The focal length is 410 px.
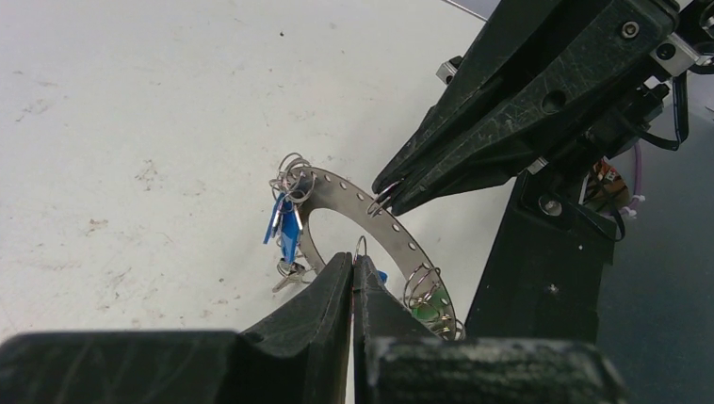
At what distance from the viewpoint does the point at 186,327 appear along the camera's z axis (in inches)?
13.69

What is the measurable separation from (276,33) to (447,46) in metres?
0.25

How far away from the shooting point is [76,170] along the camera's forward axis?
405 millimetres

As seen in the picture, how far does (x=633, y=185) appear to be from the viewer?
0.53 m

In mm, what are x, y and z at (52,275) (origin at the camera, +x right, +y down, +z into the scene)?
(-261, 63, 351)

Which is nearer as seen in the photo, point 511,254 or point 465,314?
point 465,314

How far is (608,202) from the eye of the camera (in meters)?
0.50

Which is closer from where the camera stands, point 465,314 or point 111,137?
point 465,314

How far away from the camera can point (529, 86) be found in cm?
16.3

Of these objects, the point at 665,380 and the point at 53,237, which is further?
the point at 665,380

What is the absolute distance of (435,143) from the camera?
0.592 ft

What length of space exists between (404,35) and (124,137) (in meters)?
0.40

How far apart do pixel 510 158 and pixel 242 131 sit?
339 mm

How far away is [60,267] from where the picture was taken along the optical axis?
0.35 m

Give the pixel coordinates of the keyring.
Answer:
(399,237)

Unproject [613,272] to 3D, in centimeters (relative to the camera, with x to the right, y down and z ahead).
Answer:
(29.6, 8.1, 45.5)

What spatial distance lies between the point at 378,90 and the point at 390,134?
0.238 ft

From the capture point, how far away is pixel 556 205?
482 mm
